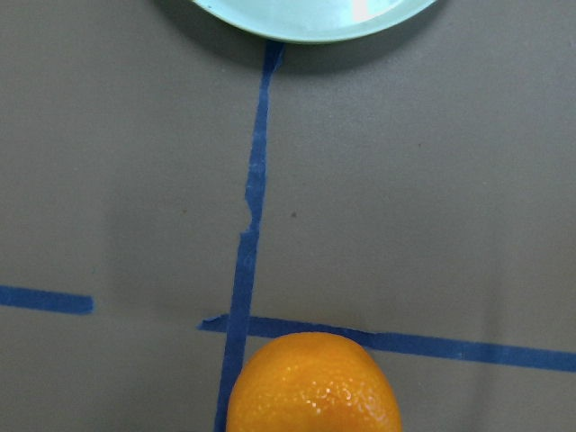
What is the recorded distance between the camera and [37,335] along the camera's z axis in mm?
203

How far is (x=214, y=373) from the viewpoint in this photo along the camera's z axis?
0.204 meters

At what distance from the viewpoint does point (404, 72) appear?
215 millimetres

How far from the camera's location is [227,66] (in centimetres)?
21.3

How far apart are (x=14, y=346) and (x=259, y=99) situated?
0.172m

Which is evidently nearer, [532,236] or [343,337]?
[343,337]

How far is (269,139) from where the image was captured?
21.2 centimetres

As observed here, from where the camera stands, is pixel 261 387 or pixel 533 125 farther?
pixel 533 125

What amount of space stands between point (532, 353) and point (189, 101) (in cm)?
21.5

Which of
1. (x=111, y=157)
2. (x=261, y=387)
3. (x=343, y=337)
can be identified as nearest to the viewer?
(x=261, y=387)

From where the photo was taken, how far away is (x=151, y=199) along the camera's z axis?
0.208 metres

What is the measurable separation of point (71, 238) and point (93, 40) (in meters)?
0.101

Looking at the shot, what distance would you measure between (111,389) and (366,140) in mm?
177

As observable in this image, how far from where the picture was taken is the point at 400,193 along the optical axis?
212 millimetres

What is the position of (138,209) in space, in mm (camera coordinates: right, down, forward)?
(-75, -3, 208)

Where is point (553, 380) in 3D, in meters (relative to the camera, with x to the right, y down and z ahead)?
(0.132, 0.083, 0.208)

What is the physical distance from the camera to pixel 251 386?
163mm

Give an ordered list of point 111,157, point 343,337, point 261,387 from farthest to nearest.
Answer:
point 111,157 → point 343,337 → point 261,387

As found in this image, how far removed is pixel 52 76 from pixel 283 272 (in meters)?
0.153

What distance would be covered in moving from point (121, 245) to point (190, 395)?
8.1 cm

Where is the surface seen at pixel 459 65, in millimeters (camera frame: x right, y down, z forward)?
(89, -78, 216)

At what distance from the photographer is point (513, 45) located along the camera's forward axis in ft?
0.714

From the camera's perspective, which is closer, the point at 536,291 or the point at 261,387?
the point at 261,387
